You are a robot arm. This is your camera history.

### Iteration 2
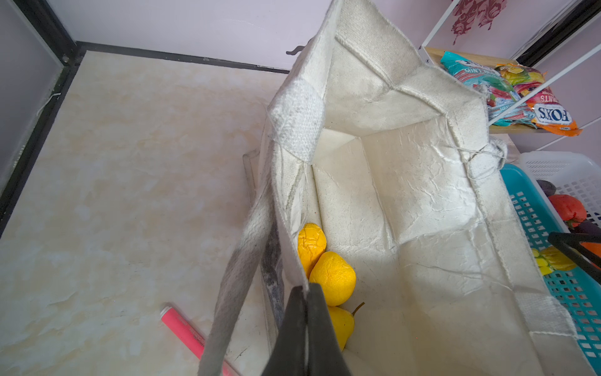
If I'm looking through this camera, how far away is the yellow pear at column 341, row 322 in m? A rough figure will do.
About 0.27 m from the camera.
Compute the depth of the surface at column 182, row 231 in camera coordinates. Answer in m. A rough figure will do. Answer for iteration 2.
0.32 m from the camera.

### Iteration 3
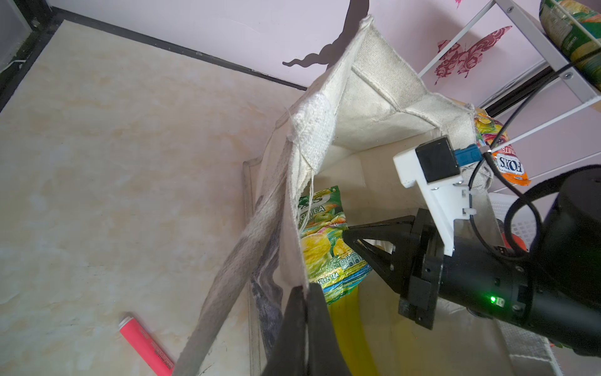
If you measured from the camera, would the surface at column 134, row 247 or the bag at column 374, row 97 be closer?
That would be the bag at column 374, row 97.
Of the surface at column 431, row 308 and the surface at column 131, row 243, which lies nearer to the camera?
It's the surface at column 431, row 308.
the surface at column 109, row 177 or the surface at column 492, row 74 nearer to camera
It's the surface at column 109, row 177.
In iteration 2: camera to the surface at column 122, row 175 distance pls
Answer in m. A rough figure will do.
About 0.34 m from the camera.
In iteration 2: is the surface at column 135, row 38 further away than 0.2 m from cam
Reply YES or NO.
YES
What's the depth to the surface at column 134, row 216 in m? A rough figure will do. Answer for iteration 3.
Depth: 0.30 m.
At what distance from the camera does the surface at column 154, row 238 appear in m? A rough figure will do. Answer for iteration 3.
Approximately 0.30 m.
